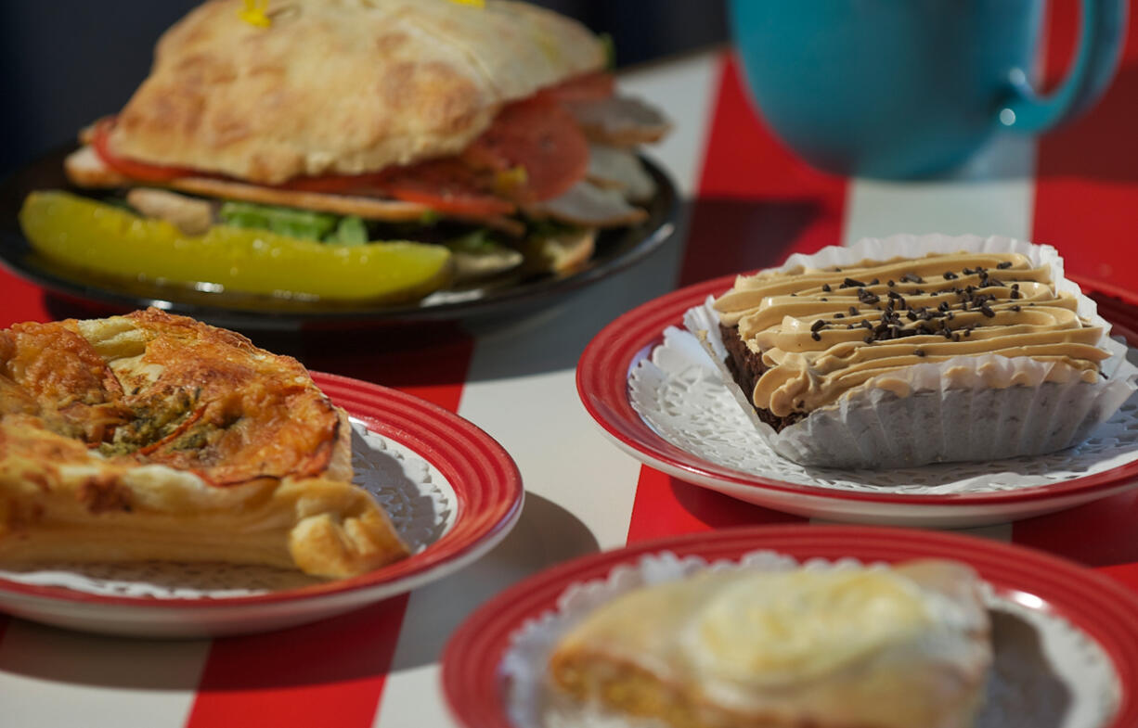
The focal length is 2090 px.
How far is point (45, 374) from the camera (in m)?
0.42
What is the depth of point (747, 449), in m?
0.45
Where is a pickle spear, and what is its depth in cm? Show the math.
Pixel: (227, 252)
Opposite edges: (19, 222), (446, 280)
Size in pixels = √((446 - 19)² + (280 - 222)²) = 431 px
Actual size ≈ 11.0 cm
Distance = focal length · actual size / size in pixels = 2090 · 11.0 / 431 = 53.3 cm
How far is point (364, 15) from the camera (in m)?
0.57
